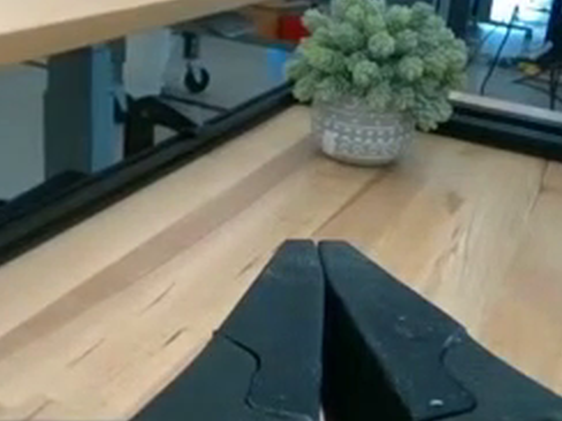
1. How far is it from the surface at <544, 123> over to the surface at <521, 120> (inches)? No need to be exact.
Somewhere around 1 in.
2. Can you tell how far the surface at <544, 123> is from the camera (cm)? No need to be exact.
About 78 cm.
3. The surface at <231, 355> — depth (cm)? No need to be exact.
Estimated at 7 cm.
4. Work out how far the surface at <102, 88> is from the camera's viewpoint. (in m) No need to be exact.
1.21 m from the camera.
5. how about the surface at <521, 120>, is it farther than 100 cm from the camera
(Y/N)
N
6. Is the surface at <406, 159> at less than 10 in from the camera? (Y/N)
N
